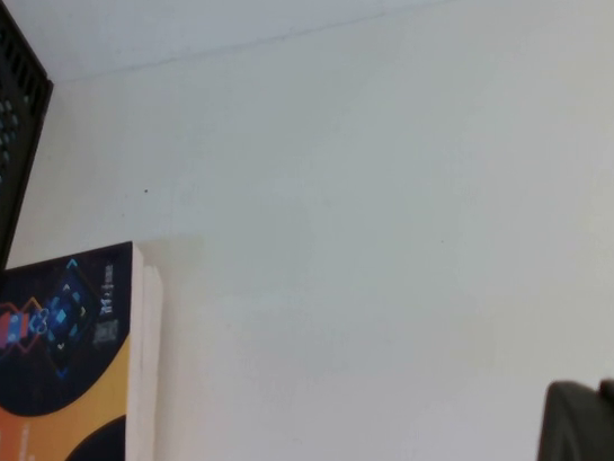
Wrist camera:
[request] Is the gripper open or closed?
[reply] Can't tell; too little of it is in view
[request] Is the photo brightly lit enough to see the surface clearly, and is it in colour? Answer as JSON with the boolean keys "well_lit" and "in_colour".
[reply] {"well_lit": true, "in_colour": true}
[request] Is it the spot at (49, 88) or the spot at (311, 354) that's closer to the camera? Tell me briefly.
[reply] The spot at (311, 354).
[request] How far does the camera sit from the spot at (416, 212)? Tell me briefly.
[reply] About 46.3 cm.
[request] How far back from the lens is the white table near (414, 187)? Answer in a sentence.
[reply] The camera is 47.7 cm from the white table near (414, 187).
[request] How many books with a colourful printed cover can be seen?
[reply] One
